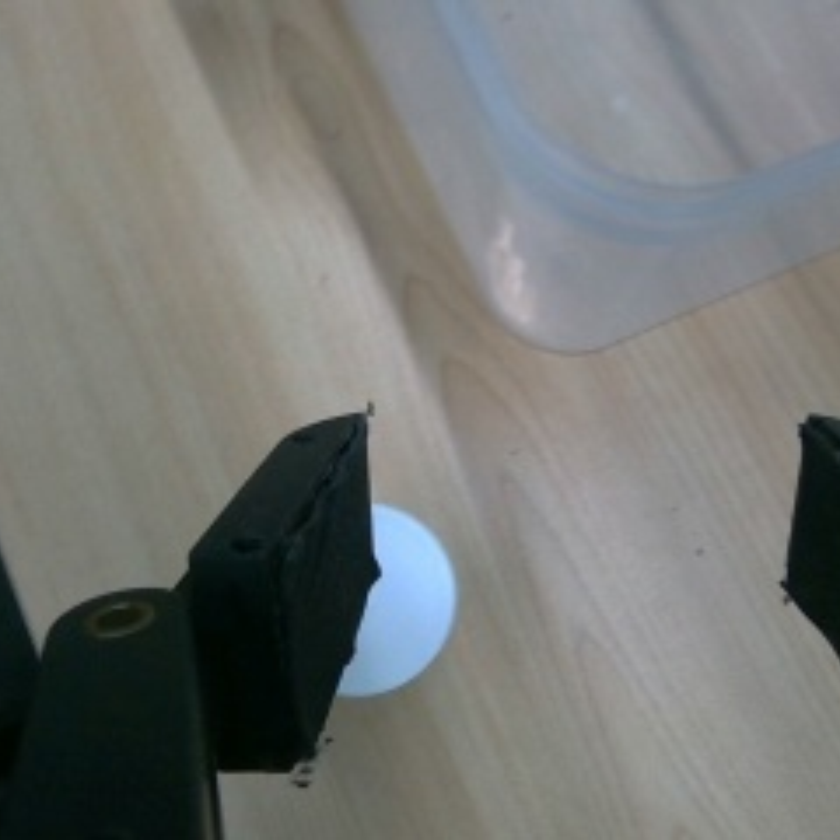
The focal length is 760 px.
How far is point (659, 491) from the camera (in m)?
0.226
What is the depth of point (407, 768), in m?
0.203
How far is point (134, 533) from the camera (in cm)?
20.9
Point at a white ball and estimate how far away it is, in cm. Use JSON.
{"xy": [393, 600], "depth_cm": 16.1}
